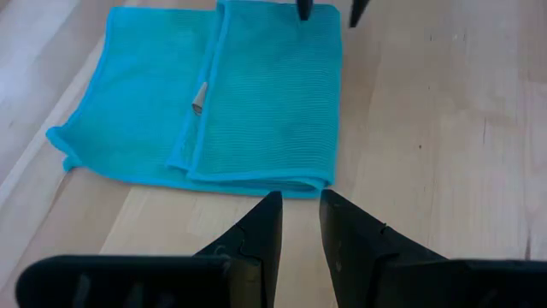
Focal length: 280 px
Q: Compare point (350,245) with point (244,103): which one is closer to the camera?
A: point (350,245)
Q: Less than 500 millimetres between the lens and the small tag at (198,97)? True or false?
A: True
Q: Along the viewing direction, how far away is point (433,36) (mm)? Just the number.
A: 221
